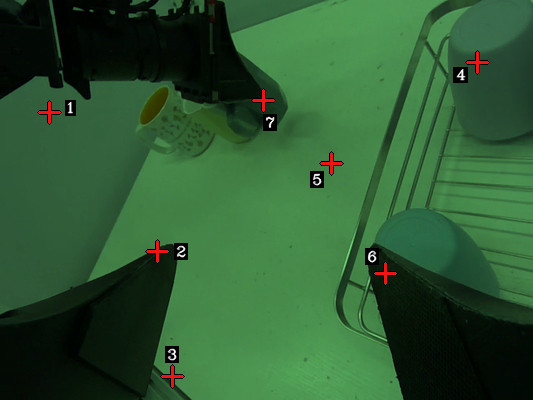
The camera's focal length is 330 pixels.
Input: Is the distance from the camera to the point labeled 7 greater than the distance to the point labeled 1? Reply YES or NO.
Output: NO
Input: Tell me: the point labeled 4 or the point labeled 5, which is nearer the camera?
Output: the point labeled 4
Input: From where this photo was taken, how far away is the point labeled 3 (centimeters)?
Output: 46.9cm
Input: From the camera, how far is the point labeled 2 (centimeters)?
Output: 12.8cm
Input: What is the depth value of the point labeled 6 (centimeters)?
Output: 12.6cm
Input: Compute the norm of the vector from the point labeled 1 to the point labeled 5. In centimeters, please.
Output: 61.0cm
